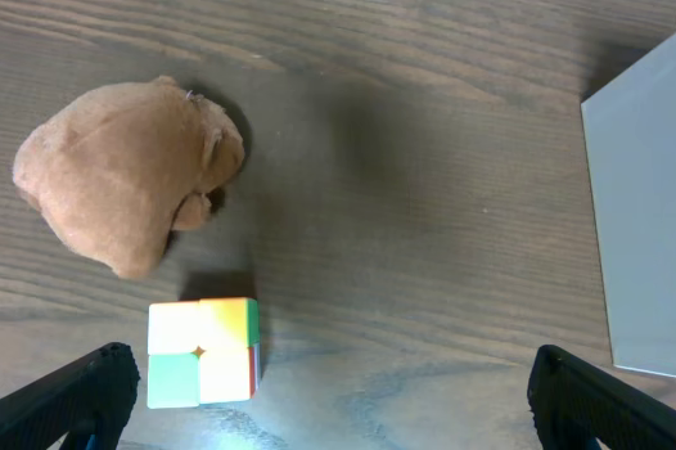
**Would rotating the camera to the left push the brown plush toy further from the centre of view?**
no

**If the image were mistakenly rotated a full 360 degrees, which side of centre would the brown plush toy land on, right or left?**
left

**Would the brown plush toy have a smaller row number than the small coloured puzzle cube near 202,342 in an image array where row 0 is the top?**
yes

